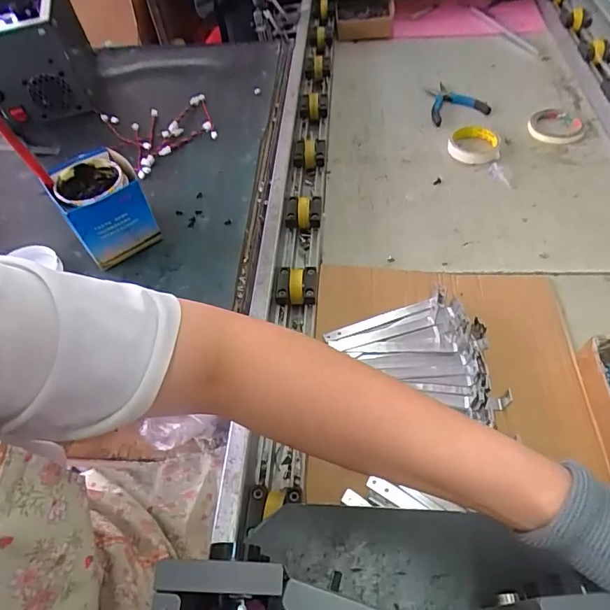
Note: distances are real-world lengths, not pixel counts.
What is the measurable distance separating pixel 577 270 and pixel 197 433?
66.2 cm

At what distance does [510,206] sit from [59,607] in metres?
0.736

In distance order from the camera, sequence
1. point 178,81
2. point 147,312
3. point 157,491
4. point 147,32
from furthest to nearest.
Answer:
point 147,32, point 178,81, point 157,491, point 147,312

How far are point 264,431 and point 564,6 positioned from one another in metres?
1.295

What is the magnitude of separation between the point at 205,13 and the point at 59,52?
1.699 feet

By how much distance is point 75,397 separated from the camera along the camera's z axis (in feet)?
0.836

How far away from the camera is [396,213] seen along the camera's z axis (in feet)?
2.393

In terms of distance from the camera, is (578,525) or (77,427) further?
(77,427)

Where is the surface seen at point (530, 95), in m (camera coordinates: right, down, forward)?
(0.464, -0.431, 0.937)

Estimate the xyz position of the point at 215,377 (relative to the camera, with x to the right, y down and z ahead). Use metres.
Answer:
(-0.060, 0.049, 0.308)

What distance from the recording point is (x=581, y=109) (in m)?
0.874

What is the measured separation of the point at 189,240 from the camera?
0.620 metres

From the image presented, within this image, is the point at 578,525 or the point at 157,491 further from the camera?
the point at 157,491

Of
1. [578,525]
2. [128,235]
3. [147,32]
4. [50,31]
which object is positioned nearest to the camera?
[578,525]

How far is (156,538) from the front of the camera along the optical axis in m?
0.454

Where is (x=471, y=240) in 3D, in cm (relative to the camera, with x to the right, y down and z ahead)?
(25.1, -9.6, 68.6)

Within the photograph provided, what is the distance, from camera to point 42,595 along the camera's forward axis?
25.3 centimetres

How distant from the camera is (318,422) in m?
0.293

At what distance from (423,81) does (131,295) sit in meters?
0.824

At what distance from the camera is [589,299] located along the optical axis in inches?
24.13

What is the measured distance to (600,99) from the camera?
863 mm

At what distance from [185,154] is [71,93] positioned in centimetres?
24.7

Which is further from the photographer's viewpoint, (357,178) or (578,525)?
(357,178)
